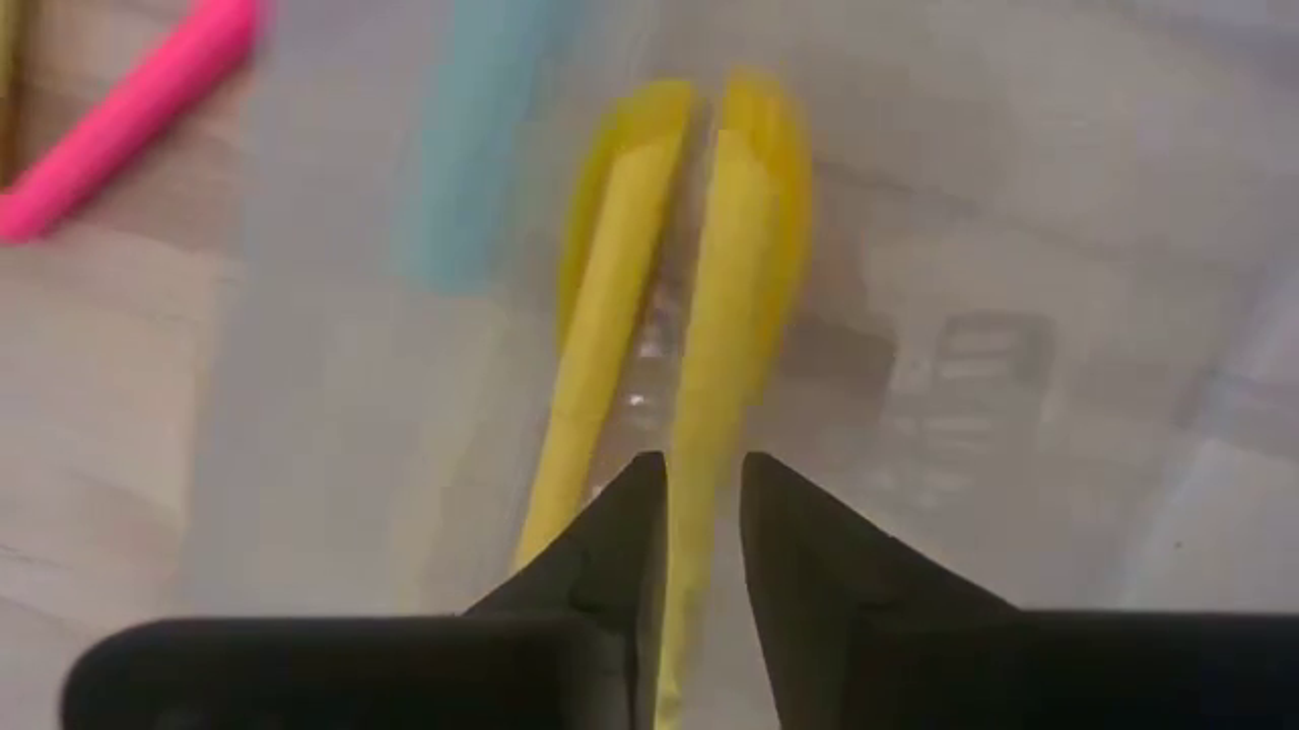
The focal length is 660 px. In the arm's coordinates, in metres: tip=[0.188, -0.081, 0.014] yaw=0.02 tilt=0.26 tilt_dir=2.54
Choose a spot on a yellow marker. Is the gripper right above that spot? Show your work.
Yellow marker: at (699, 366)
Where the gripper would land: (725, 431)
Error right in the image ~ -0.006 m
Error up in the image ~ 0.014 m
Image right, in the arm's axes = (cos(yaw), sin(yaw)) = (cos(0.02), sin(0.02)) = (1.000, 0.020)
Image up, in the arm's axes = (-sin(yaw), cos(yaw)) = (-0.020, 1.000)
Move = error right * image right + error up * image up = -0.006 * (1.000, 0.020) + 0.014 * (-0.020, 1.000) = (-0.006, 0.014) m
Goal = tip + move = (0.188, -0.081) + (-0.006, 0.014) = (0.182, -0.067) m
Length of the move = sqrt((-0.006)**2 + 0.014**2) = 0.015 m
Lined up (within 0.02 m)? 0.015 < 0.02, so yes
